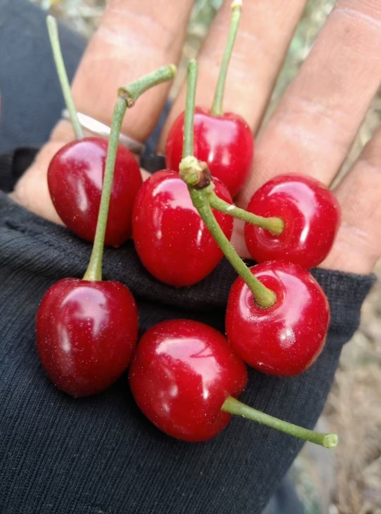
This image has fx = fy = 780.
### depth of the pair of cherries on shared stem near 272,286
Approx. 14.0 cm.

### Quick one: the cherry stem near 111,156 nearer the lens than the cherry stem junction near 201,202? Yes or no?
No.

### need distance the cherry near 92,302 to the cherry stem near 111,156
Approx. 2.8 cm.

